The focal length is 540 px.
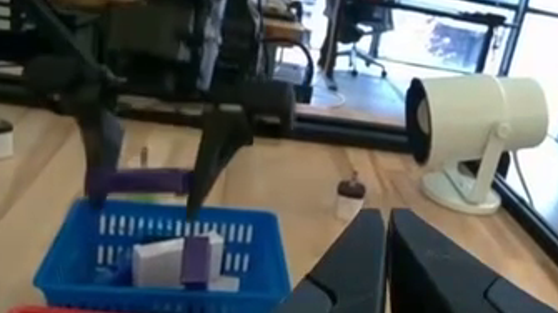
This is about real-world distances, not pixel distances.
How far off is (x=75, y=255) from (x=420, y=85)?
414 millimetres

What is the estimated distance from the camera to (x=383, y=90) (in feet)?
11.89

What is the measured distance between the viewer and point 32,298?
405 millimetres

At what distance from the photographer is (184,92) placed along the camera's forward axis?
1.282 ft

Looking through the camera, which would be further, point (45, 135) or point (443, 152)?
point (45, 135)

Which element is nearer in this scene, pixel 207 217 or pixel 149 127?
pixel 207 217

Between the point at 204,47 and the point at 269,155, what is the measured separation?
13.69 inches

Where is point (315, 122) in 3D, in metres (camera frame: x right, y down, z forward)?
(0.057, -0.051, 0.811)

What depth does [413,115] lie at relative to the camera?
657 millimetres

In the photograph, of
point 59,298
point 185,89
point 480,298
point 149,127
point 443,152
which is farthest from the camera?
point 149,127

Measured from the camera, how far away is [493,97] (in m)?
0.60

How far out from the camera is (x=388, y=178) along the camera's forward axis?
2.294ft

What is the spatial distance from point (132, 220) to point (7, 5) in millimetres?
1557

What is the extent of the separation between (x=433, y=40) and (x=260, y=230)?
155.33 inches

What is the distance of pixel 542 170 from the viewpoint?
3.24 metres

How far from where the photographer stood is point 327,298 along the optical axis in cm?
6.9

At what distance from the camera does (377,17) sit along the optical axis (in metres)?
3.78

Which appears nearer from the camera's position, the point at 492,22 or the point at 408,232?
the point at 408,232

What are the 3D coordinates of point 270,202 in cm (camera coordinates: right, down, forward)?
(-0.7, 4.9, 59.4)

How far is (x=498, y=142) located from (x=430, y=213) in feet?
0.38

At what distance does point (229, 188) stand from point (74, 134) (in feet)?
0.70

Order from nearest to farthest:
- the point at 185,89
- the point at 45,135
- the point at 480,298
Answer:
the point at 480,298
the point at 185,89
the point at 45,135

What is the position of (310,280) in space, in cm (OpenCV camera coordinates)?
(0.5, 1.7, 7.5)
